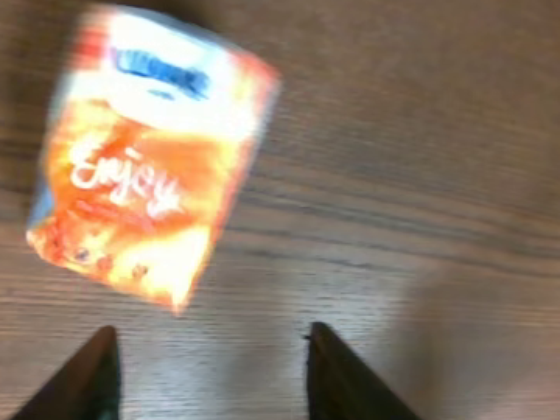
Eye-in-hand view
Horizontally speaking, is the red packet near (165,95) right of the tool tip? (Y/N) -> N
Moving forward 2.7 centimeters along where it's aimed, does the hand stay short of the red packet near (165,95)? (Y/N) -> Y
